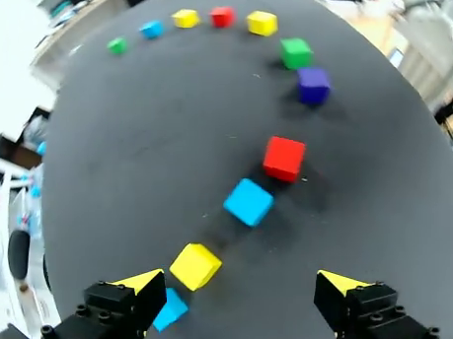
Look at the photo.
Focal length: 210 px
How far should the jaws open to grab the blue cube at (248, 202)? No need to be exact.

3 cm

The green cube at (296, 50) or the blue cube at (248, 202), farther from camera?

The green cube

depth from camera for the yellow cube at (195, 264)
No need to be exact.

17 cm

